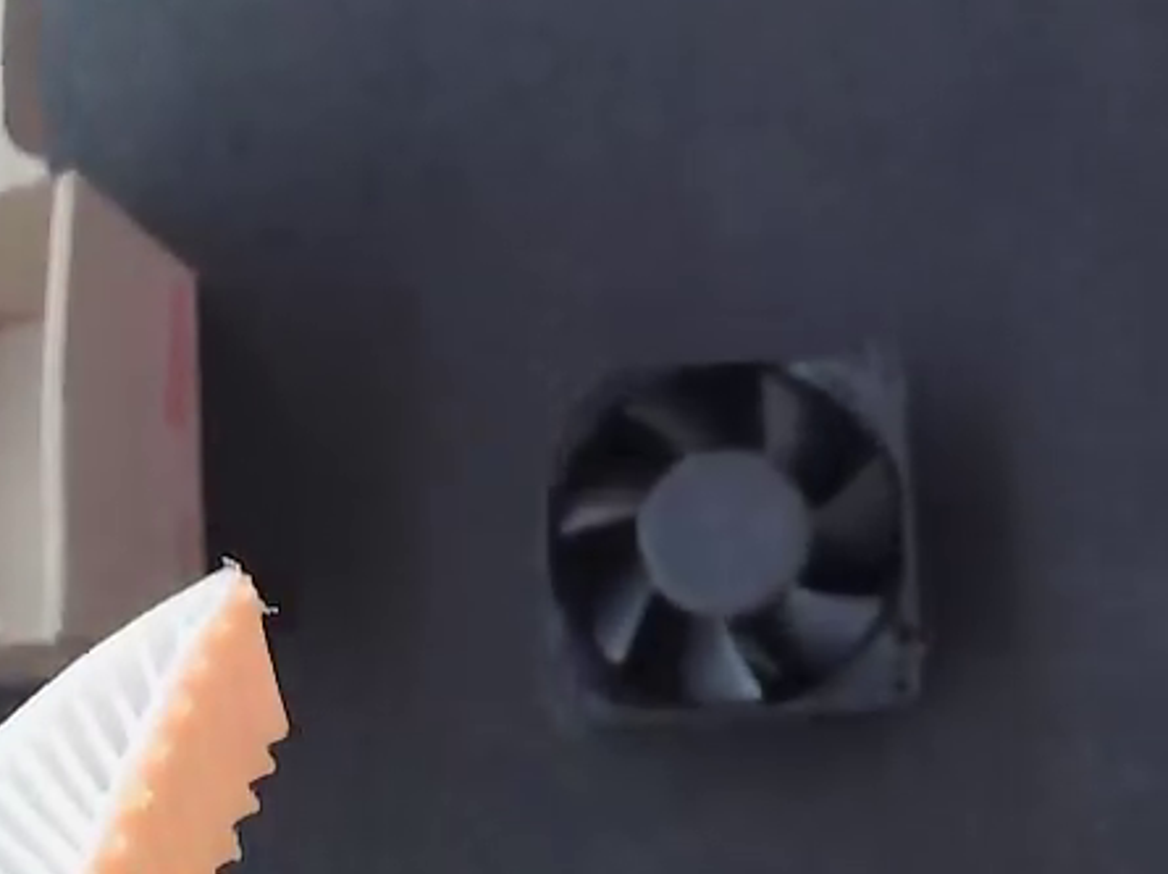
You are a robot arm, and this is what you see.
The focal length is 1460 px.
How wide is the fan @ [730, 531] from the gripper's point of view? Measure in inches.
3.5

i need the depth for the fan @ [730, 531]
Measure in inches.
14.1

